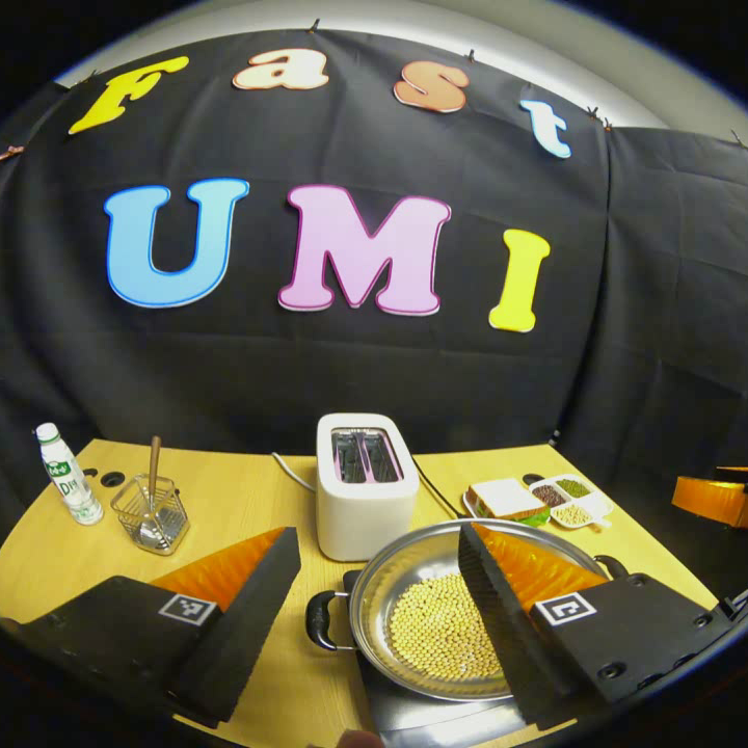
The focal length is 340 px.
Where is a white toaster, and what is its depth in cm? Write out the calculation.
Location: (367, 486)
Endpoints: (317, 487), (418, 487)
Apparent size = 418 - 317 = 101 px
Real size ~ 11.8 cm
Distance = focal length * real size / apparent size = 340 * 11.8 / 101 = 39.7 cm
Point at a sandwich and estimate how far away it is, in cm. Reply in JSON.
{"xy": [501, 500], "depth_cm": 48.3}
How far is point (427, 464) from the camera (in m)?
0.665
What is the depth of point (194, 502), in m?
0.495
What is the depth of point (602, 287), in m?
0.856
